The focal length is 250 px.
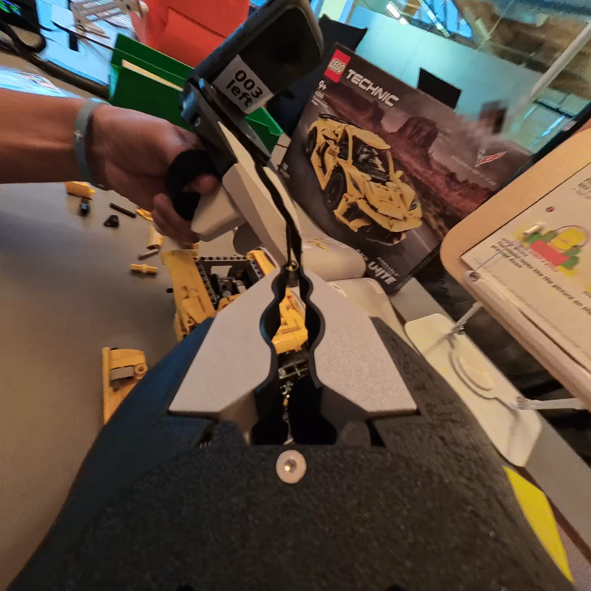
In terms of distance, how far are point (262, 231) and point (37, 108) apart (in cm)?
20.7

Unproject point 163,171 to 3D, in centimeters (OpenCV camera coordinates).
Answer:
(-10.7, -10.1, 20.2)

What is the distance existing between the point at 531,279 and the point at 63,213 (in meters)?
0.54

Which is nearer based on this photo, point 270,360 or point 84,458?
point 270,360

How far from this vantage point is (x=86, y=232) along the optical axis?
0.27 meters

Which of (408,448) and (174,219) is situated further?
(174,219)

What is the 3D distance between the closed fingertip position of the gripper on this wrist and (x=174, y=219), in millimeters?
120

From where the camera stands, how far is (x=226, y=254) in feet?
1.14

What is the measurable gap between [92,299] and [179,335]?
0.08 m

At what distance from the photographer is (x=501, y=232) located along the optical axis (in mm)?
316

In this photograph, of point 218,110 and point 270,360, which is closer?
point 270,360

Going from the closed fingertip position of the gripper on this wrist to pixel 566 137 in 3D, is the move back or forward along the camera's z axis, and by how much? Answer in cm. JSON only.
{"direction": "forward", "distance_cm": 85.3}

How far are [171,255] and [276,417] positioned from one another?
180 millimetres

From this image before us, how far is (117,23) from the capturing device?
0.89 metres

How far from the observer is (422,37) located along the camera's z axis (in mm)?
3639

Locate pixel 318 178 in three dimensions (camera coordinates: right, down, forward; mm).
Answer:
(47, -241, 513)

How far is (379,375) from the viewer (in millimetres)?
73

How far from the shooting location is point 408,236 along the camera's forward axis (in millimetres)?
417

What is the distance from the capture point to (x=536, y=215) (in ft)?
0.99

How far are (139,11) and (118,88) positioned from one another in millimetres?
565

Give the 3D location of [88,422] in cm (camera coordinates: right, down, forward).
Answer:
(-14.1, 8.7, 17.0)

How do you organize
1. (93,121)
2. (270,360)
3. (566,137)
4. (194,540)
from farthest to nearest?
(566,137)
(93,121)
(270,360)
(194,540)

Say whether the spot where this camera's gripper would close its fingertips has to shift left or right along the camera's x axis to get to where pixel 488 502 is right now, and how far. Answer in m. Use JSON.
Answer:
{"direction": "right", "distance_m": 0.038}

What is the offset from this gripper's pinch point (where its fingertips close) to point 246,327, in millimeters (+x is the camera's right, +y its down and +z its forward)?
(-17, 27, -62)

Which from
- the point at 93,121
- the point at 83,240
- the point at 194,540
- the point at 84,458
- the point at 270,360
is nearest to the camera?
the point at 194,540

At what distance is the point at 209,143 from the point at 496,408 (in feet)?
1.62

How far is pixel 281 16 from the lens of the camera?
0.520ft
